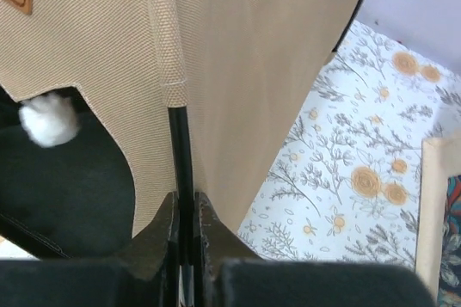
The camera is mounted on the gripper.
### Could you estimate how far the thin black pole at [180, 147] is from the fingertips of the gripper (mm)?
35 mm away.

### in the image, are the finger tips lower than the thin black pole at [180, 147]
Yes.

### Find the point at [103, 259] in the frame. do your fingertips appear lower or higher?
In the frame, the fingertips appear higher than the point at [103, 259].

